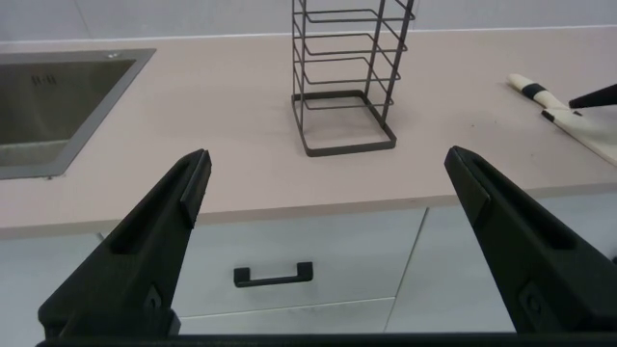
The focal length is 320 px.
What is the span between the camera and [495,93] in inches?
21.00

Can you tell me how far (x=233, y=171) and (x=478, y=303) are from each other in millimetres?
469

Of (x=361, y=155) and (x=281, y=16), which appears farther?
(x=281, y=16)

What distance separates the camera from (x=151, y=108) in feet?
1.592

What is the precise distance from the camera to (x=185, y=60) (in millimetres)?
641

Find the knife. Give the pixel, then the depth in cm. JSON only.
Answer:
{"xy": [562, 108], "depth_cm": 46.7}

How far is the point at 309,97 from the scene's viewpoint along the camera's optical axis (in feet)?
1.633

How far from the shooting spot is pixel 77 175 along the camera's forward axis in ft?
1.192

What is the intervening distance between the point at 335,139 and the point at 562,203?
0.284m

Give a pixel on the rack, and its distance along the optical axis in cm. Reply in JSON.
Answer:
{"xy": [343, 87], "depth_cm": 54.2}

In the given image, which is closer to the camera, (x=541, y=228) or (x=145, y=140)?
(x=541, y=228)

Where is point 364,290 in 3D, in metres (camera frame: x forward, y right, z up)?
(0.475, 0.083, -0.163)

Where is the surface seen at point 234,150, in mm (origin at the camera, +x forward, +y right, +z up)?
(400, -93, 38)

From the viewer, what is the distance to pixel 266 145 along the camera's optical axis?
409mm

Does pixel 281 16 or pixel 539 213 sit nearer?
pixel 539 213

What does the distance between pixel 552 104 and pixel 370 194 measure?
0.353m

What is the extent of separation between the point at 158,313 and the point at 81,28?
88.4cm

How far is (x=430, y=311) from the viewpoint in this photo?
54.6cm

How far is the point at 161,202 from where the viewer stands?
0.319ft
